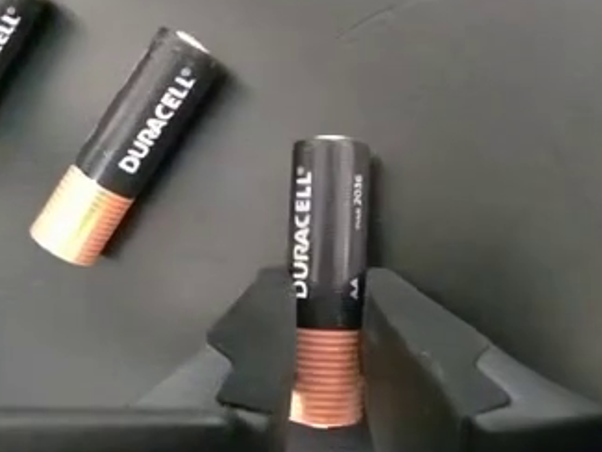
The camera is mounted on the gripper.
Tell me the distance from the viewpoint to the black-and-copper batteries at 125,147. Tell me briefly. 102 mm.
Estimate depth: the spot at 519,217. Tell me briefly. Roughly 100 mm from the viewpoint.
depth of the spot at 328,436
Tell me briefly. 103 mm from the camera.
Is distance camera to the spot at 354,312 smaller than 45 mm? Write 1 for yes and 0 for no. 0
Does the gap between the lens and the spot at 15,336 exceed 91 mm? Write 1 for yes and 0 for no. 1
